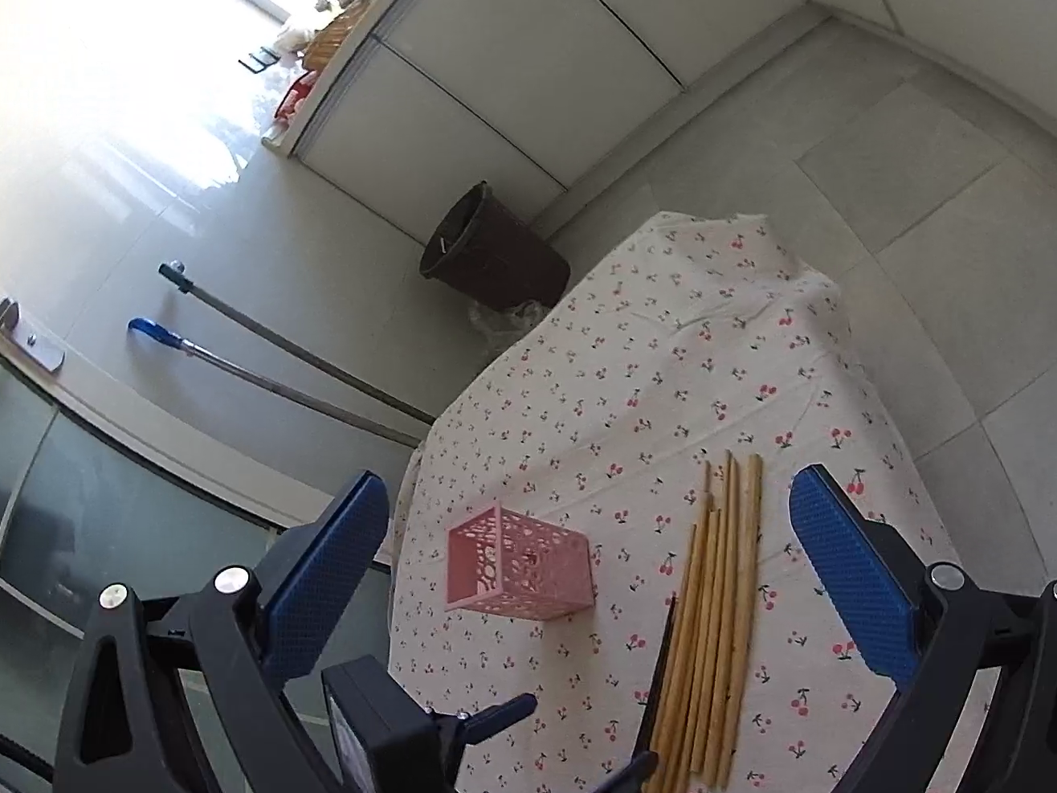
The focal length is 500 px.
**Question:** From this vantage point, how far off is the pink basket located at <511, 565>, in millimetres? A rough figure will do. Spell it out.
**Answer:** three hundred twenty-eight millimetres

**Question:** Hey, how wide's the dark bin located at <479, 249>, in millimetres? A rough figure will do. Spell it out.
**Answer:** two hundred eight millimetres

